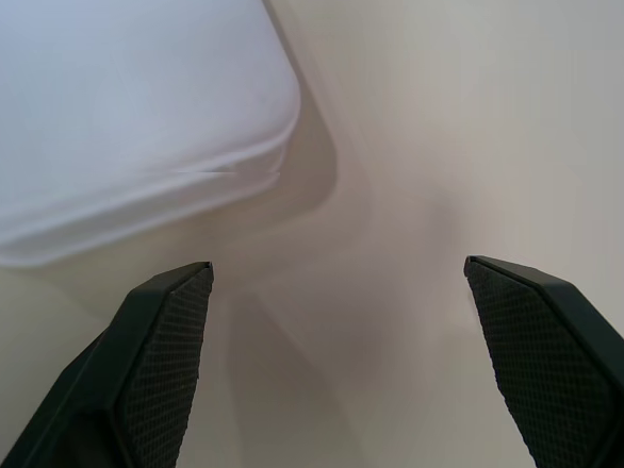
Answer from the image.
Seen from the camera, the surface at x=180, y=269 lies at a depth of 9.3 centimetres.
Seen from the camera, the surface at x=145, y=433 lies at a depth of 6.1 centimetres.
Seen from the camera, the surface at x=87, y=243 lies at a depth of 10.1 centimetres.
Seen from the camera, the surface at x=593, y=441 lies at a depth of 6.0 centimetres.
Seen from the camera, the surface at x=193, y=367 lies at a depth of 8.4 centimetres.
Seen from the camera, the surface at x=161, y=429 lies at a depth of 6.6 centimetres.
